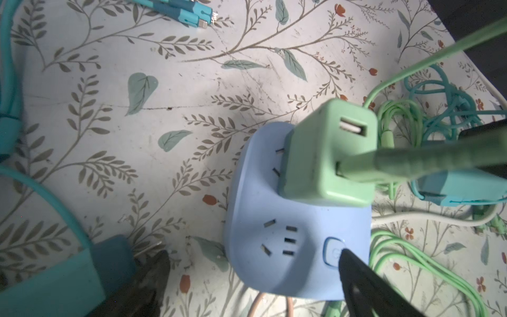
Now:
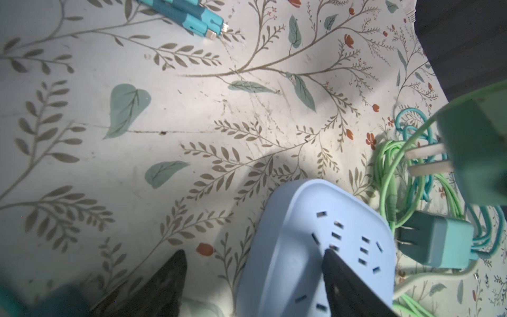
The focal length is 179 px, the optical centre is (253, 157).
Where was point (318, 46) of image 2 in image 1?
[307, 20]
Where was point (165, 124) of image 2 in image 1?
[170, 101]
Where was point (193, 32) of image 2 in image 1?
[188, 24]
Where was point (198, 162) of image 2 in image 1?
[200, 130]
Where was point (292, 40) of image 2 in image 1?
[280, 18]
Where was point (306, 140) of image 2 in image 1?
[297, 107]
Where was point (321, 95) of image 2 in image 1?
[311, 65]
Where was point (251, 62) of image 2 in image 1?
[240, 43]
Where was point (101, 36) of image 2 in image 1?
[117, 38]
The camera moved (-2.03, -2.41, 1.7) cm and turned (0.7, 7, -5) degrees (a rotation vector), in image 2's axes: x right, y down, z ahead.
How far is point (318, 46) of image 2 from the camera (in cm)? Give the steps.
Same point in image 1: (307, 20)
Lens distortion: small, but non-square pixels can throw off triangulation
Depth by eye ≈ 17.4 cm
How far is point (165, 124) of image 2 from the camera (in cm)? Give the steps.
Same point in image 1: (170, 101)
Lens distortion: small
Corrected for the turn = (170, 101) rotated by (-0.7, -7, 5) degrees = (148, 91)
Shift in y = 91 - 124 = -33 px
Pixels from centre = 91 - 157 = -66 px
Depth = (focal length * move down - pixels from centre * move ahead) / shift = (179 * (-2.41) - (-66) * 1.7) / (-33) = (-431.39 - (-112.2)) / (-33) = -319.19 / (-33) = 9.7 cm
